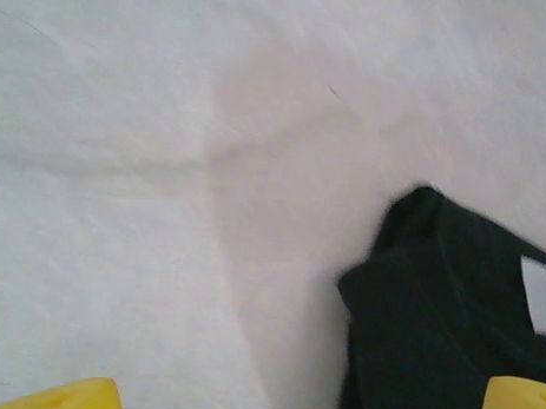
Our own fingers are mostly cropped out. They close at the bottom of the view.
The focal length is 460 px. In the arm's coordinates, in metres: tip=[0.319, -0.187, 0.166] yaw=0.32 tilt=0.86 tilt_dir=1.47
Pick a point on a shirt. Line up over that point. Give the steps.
Shirt: at (459, 380)
Where the gripper would land: (166, 387)
Gap right in the picture ≈ 0.122 m
Gap up in the picture ≈ 0.002 m
Picture right, in the arm's axes = (cos(yaw), sin(yaw)) = (cos(0.32), sin(0.32)) = (0.949, 0.315)
Picture up, in the arm's axes = (-sin(yaw), cos(yaw)) = (-0.315, 0.949)
Move = gap right × picture right + gap up × picture up = 0.122 × (0.949, 0.315) + 0.002 × (-0.315, 0.949) = (0.115, 0.040) m
Target = tip + move = (0.319, -0.187) + (0.115, 0.040) = (0.434, -0.147) m
Distance to move = √(0.115² + 0.040²) = 0.122 m
Already lined up (within 0.02 m)? 0.122 ≥ 0.02, so no
